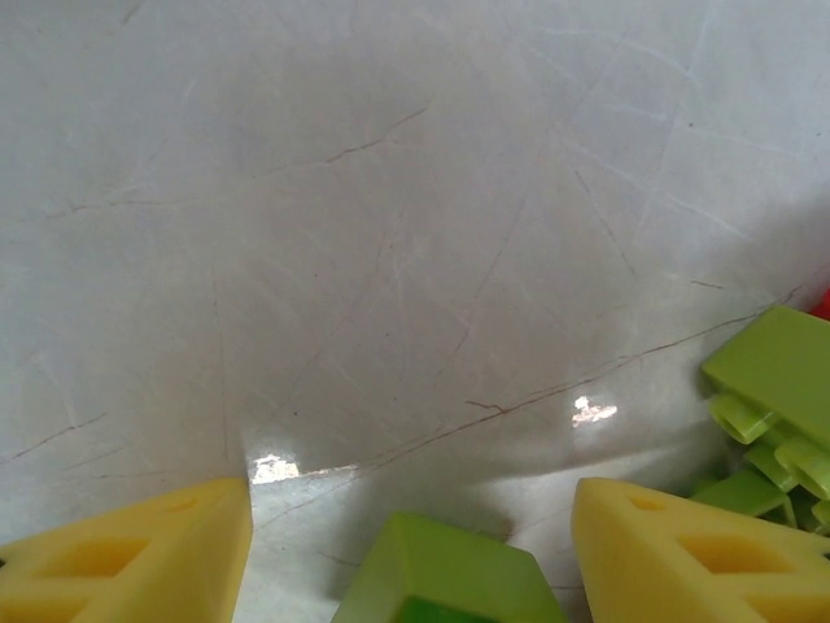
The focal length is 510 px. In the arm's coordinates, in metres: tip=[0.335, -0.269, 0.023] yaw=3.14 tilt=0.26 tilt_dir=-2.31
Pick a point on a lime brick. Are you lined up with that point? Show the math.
Lime brick: pixel (435, 578)
Going straight down, the gripper lands at: (411, 505)
Gap right in the image ~ 0.001 m
Gap up in the image ~ -0.002 m
Image right, in the arm's axes = (cos(yaw), sin(yaw)) = (cos(3.14), sin(3.14)) = (-1.000, 0.002)
Image up, in the arm's axes = (-sin(yaw), cos(yaw)) = (-0.002, -1.000)
Move = gap right * image right + gap up * image up = 0.001 * (-1.000, 0.002) + (-0.002) * (-0.002, -1.000) = (-0.001, 0.002) m
Target = tip + move = (0.335, -0.269) + (-0.001, 0.002) = (0.334, -0.267) m
Distance to move = sqrt((-0.001)**2 + 0.002**2) = 0.002 m
Lined up (within 0.02 m)? 0.002 < 0.02, so yes
